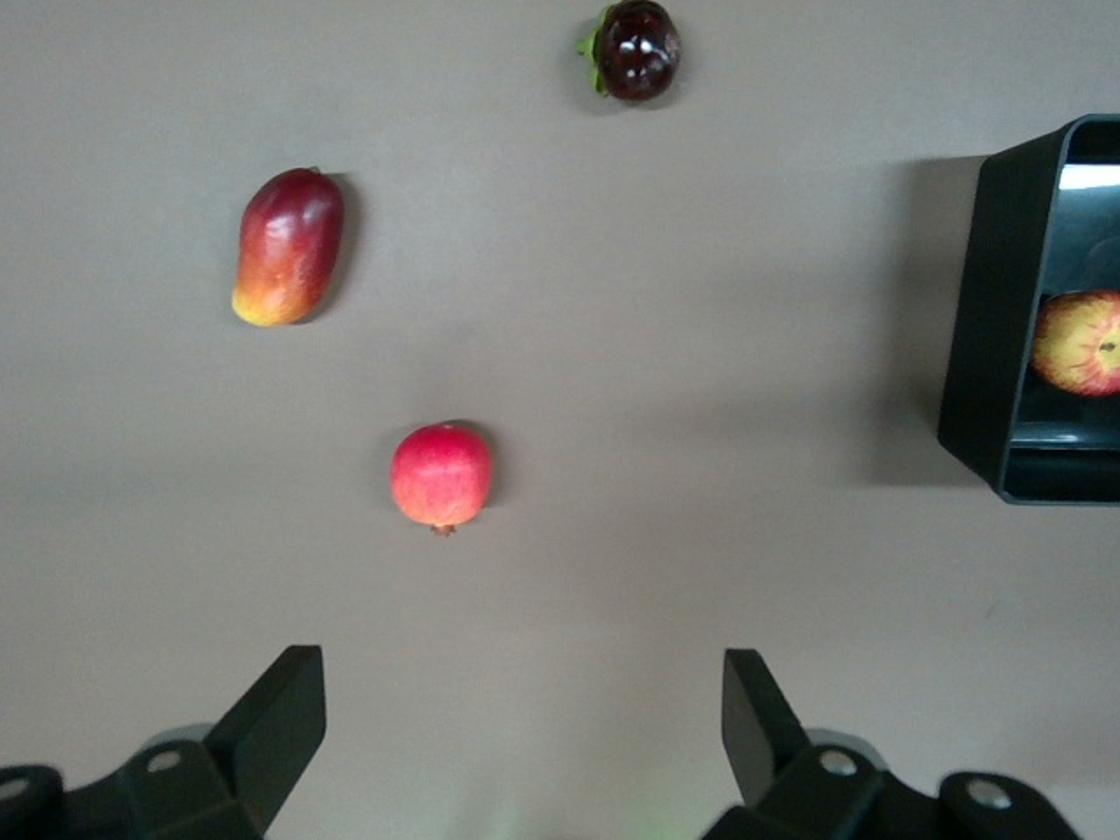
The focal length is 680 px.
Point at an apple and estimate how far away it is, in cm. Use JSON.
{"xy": [1075, 350], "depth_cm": 46.1}
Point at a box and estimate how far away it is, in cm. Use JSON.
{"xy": [1040, 441], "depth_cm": 54.4}
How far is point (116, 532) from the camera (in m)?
0.593
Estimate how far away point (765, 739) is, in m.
0.117
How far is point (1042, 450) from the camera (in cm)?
54.6
